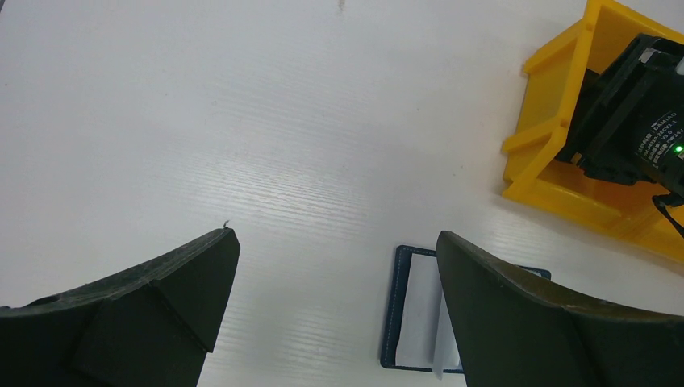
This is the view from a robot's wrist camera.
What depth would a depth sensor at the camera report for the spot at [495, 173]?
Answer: I'd estimate 13.4 in.
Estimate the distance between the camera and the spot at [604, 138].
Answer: 10.1 in.
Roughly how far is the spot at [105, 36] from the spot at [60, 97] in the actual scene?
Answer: Looks like 2.5 in.
